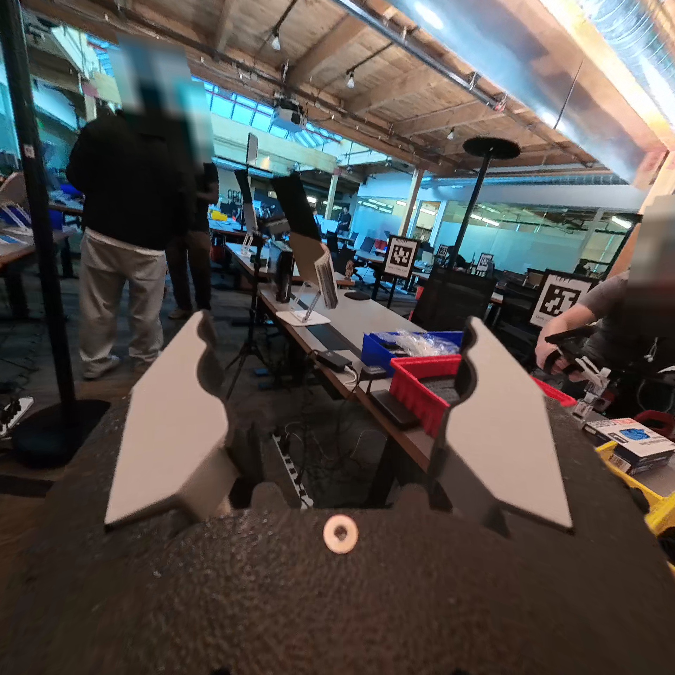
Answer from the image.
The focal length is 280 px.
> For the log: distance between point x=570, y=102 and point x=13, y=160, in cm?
613.5 cm
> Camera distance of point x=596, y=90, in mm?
2899 mm
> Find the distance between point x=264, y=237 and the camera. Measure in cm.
153.1 cm
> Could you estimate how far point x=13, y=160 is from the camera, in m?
3.298 m
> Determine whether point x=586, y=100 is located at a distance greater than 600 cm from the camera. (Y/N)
N
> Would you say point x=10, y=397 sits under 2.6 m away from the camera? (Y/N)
Y
